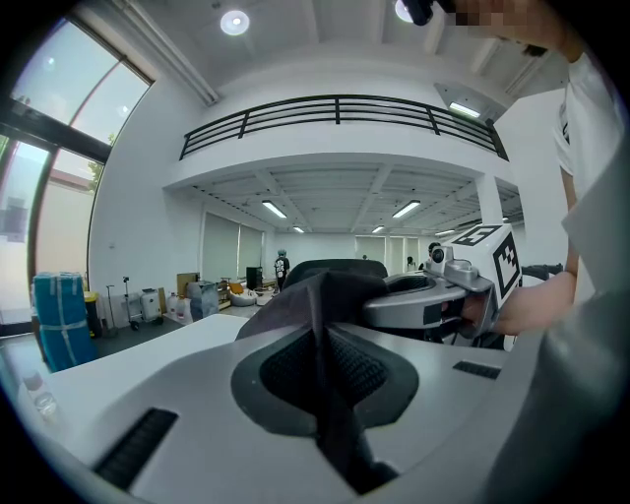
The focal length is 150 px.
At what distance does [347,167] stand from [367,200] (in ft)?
3.739

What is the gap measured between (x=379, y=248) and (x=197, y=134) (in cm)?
605.0

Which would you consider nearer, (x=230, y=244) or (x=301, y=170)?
(x=301, y=170)

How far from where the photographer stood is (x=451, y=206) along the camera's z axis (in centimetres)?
302.2

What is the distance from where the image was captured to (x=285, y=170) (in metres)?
2.251

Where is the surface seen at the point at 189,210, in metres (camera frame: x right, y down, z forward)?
(-2.701, -0.882, 2.549)

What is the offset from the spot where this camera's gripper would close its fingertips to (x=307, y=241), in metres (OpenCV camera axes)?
(-0.327, -0.414, 5.340)

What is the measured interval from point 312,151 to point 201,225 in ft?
9.929

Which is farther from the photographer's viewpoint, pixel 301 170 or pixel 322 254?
pixel 322 254

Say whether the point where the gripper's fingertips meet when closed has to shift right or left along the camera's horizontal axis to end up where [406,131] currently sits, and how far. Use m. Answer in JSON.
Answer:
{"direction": "right", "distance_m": 1.081}

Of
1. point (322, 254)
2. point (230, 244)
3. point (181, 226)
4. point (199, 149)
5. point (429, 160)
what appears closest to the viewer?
point (429, 160)

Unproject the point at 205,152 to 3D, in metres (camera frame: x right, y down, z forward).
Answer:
(-1.696, -1.523, 1.708)

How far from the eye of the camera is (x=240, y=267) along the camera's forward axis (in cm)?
456.9

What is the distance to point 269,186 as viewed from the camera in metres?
2.407

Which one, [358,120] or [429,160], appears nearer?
[429,160]

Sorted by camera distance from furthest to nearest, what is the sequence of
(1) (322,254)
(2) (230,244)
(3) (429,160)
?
1. (1) (322,254)
2. (2) (230,244)
3. (3) (429,160)

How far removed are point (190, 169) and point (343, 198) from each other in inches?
118.97

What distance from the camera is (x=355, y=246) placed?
526.5 centimetres

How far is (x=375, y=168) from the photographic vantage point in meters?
2.056

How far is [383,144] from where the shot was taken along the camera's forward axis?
1392 millimetres

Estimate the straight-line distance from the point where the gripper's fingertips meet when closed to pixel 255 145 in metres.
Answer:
2.185

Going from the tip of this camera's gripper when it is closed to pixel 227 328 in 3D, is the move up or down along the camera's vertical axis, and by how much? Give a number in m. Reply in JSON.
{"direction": "down", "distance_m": 0.370}

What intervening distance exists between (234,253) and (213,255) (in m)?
0.912

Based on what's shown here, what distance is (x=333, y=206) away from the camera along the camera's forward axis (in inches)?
151.99

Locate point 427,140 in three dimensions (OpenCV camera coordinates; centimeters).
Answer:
(136.9, -137.0, 131.5)

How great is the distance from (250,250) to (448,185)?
5.789 meters

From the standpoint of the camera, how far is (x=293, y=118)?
175.3 cm
